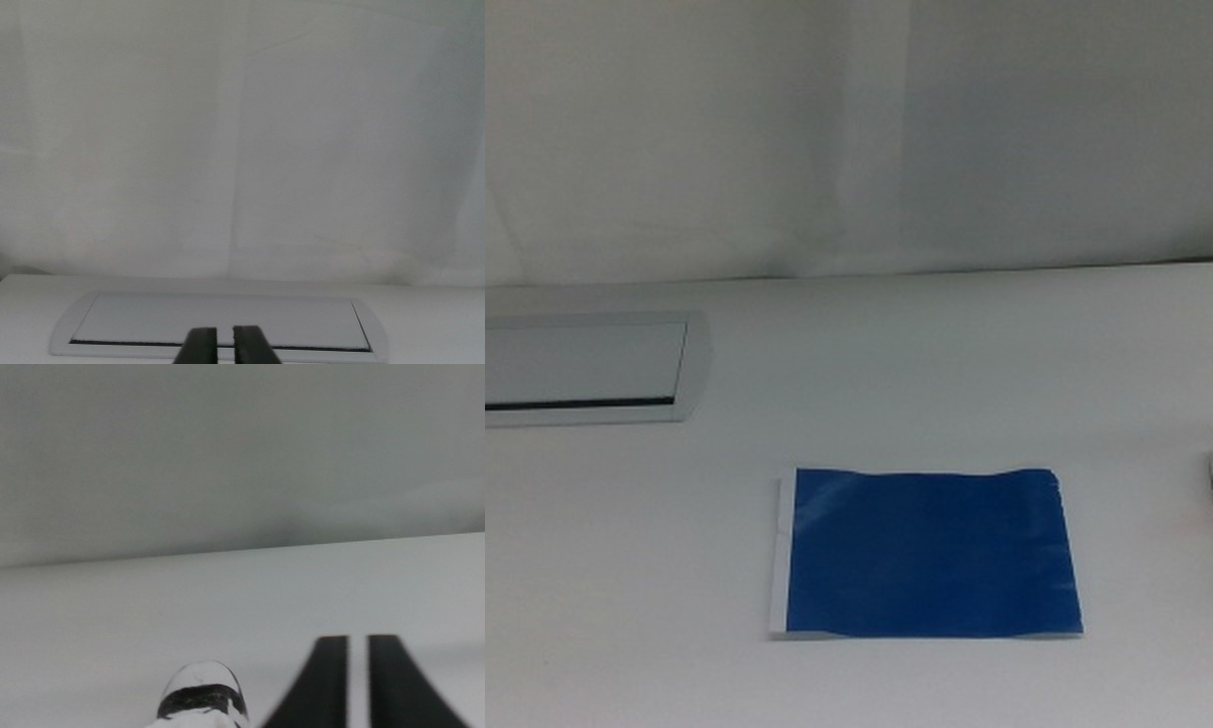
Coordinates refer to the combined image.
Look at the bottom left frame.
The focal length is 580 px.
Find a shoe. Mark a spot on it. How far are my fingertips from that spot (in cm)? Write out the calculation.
Where the fingertips would meet: at (365, 683), depth ≈ 11.9 cm
Shoe: at (201, 714), depth ≈ 27.7 cm
Ahead = object depth − fingertip depth = 27.7 − 11.9 = 15.8 cm
Right of the fingertips ≈ -6.8 cm
Down from the fingertips ≈ 5.7 cm
Total distance = √(ahead² + right² + down²) = √(15.8² + (-6.8)² + 5.7²) = 18.1 cm
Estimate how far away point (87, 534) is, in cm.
58.5
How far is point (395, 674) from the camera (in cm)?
9.7
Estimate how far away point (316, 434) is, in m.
0.572
